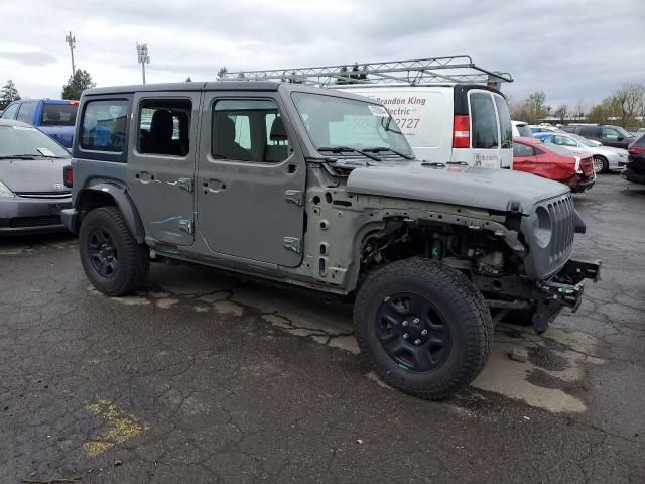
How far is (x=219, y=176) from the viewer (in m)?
4.13

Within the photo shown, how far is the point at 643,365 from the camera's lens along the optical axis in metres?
3.85

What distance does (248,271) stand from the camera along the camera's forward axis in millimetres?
4238

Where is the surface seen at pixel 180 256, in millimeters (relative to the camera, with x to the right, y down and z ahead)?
(-1236, 128, 4656)

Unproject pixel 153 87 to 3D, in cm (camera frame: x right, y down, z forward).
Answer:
(-146, -134, 462)

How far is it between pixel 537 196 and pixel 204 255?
2.61 m

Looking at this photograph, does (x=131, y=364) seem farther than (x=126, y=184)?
No

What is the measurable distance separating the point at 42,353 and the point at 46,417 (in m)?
0.97

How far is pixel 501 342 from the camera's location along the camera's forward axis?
13.8 ft

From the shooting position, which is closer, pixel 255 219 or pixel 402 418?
pixel 402 418

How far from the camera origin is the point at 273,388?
11.2 feet

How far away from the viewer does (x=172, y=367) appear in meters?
3.69

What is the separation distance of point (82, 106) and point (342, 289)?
3341 millimetres

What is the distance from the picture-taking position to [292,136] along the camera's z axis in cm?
377

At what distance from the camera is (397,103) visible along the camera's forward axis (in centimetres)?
808

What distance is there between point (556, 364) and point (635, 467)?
1.21 metres

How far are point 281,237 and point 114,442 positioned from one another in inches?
67.5

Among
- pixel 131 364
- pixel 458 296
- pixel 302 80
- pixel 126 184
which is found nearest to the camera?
pixel 458 296

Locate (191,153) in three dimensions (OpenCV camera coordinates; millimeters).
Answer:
(-1055, -713, 4312)

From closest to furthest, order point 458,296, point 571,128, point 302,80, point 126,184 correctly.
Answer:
1. point 458,296
2. point 126,184
3. point 302,80
4. point 571,128

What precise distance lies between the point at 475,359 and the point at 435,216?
33.8 inches

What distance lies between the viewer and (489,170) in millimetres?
3844

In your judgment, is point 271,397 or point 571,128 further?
point 571,128
